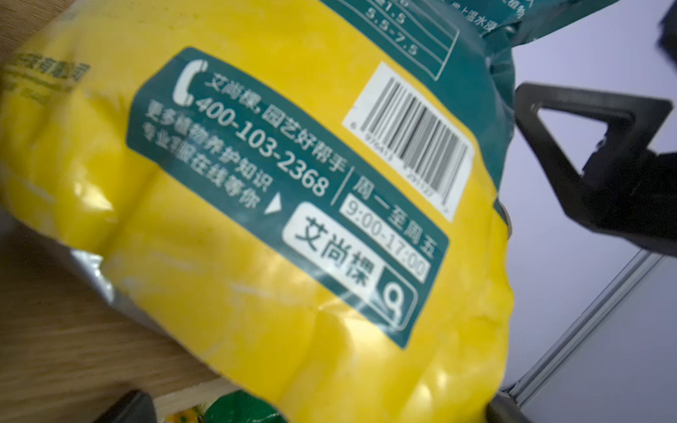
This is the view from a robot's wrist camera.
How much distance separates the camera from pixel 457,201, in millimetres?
Around 88 mm.
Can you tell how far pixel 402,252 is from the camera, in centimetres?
Depth: 7.7 cm.
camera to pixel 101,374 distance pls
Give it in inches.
Estimated at 3.6 in.
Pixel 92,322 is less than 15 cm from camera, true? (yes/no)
Yes
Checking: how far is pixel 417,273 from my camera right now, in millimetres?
Depth: 78 mm.
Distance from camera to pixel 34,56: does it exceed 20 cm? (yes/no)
No
